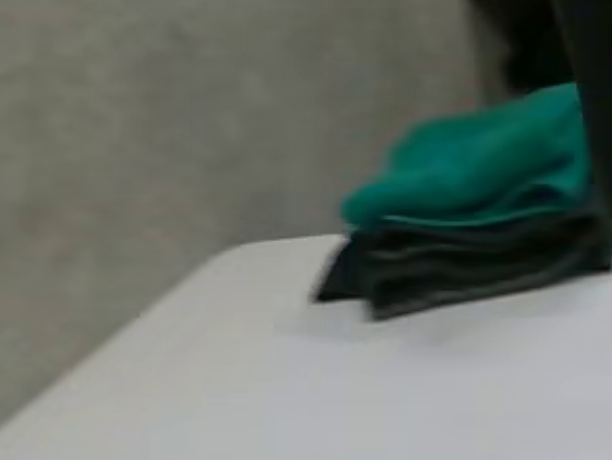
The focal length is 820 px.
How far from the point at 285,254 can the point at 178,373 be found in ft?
0.813

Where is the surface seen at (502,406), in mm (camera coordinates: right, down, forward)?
(120, 108, 536)

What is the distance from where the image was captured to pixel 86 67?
2.889 feet

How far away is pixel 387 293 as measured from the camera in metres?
0.691

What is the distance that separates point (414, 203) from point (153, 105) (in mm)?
401

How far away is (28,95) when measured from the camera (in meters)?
0.813

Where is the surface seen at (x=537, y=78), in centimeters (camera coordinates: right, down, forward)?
(53.1, -35.3, 194.3)

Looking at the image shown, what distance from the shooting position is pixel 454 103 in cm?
164.9

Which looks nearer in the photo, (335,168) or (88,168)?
(88,168)

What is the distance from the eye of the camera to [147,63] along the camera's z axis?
3.145 feet

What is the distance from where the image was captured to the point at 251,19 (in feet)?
3.723

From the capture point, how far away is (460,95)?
1.680 meters

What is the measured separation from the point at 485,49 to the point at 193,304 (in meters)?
1.154

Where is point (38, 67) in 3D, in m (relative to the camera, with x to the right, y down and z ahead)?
(-0.280, -0.169, 0.826)

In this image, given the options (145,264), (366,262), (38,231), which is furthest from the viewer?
(145,264)

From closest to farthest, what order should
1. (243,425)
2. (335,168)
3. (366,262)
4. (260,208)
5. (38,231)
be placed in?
(243,425), (366,262), (38,231), (260,208), (335,168)

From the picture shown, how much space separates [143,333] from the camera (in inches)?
33.81

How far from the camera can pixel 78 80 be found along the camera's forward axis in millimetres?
868

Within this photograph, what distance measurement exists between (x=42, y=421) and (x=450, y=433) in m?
0.390

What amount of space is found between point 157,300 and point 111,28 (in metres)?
0.318

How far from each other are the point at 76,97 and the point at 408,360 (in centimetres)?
47.0

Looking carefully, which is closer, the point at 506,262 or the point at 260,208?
the point at 506,262
